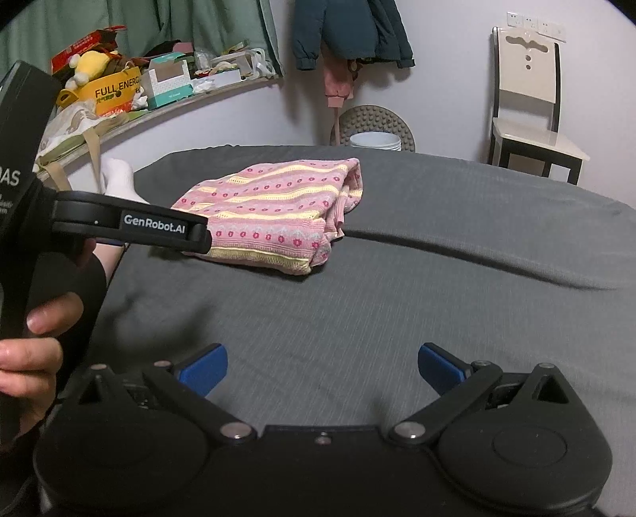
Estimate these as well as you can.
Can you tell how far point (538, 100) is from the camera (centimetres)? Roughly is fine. 100 centimetres
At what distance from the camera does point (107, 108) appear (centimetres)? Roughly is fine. 74 centimetres
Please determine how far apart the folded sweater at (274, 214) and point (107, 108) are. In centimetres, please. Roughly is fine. 100 centimetres
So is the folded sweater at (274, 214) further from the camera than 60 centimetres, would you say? no
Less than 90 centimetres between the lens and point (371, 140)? no
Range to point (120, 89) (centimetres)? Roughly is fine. 75 centimetres
